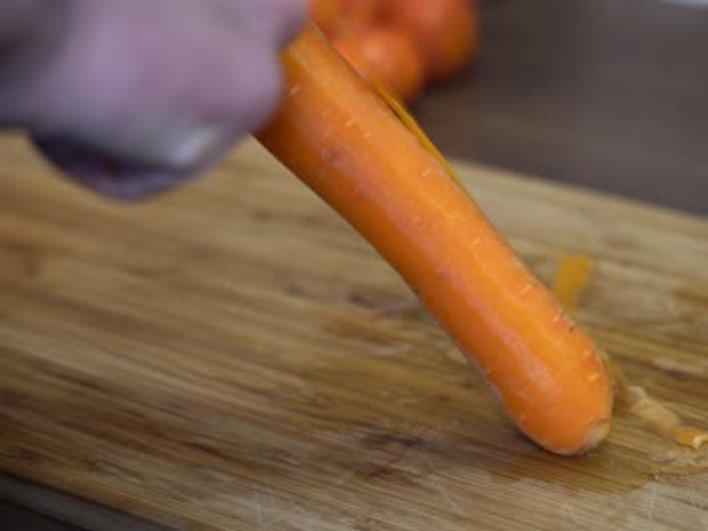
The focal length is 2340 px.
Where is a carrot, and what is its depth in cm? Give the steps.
Location: (441, 246)
Endpoints: (284, 53), (602, 439)
Span in the image = sqrt((602 - 284)**2 + (439 - 53)**2) = 500 px
Real span ~ 13.9 cm
Depth = focal length * real span / span in the image = 2340 * 13.9 / 500 = 65.1 cm
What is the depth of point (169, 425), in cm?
67.4
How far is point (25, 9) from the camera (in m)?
0.52
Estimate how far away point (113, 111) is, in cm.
52.9
